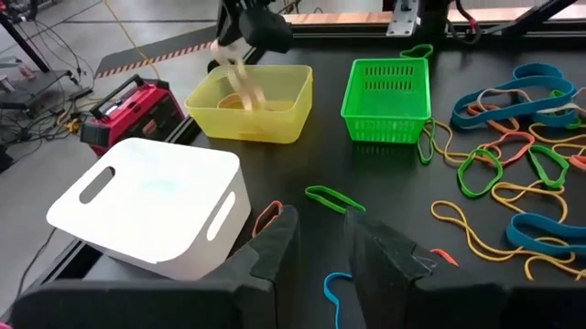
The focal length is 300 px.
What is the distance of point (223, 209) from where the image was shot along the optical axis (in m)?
0.313

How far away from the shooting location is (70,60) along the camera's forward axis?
3.031 m

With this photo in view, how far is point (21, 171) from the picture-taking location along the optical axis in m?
1.950

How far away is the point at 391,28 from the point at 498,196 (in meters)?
0.432

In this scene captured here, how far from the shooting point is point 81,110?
7.814ft

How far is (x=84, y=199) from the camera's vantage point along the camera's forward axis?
14.25 inches

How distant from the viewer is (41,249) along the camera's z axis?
4.825 feet

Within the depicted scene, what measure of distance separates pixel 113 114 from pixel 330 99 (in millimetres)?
1405

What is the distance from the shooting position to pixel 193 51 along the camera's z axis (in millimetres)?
2792

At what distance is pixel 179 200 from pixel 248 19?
248 mm

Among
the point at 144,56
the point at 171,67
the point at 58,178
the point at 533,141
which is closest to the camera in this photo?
the point at 533,141

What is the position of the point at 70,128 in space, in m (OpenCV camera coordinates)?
(-1.668, -0.289, 2.178)

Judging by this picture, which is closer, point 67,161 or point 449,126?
point 449,126

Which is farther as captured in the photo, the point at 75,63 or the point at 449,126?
the point at 75,63

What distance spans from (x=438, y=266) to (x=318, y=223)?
0.968 ft

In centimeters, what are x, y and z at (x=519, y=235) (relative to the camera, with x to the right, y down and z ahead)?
(22.3, 6.8, 29.3)

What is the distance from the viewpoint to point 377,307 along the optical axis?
0.247 feet
